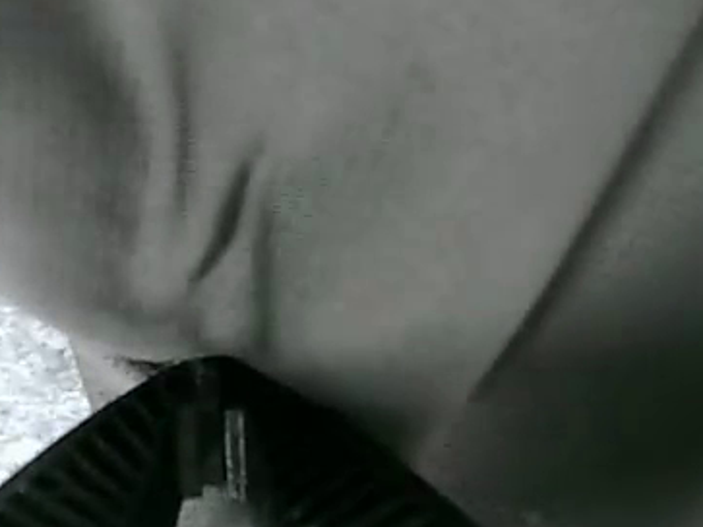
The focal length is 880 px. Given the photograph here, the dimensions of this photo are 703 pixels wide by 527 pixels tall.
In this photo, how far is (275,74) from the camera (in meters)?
0.101

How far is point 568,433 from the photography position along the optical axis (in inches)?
5.22

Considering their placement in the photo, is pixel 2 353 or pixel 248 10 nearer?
pixel 248 10

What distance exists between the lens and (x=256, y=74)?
0.330 feet

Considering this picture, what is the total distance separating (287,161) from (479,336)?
0.116ft

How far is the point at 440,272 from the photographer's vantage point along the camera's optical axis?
0.113 meters

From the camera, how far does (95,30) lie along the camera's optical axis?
0.317 feet

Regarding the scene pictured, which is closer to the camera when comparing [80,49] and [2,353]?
[80,49]

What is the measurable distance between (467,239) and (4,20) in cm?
6.0

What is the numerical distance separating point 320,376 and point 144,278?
28mm

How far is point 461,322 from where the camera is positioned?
11.7 centimetres

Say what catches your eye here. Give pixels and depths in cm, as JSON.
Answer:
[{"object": "olive shirt", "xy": [436, 76], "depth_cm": 10.2}]

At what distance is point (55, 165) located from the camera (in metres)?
0.103

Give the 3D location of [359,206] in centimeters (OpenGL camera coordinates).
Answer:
(0.1, 0.7, -11.0)

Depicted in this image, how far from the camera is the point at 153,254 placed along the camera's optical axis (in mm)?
113

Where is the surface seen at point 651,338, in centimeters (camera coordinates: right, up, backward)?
(4.0, -1.0, -12.3)
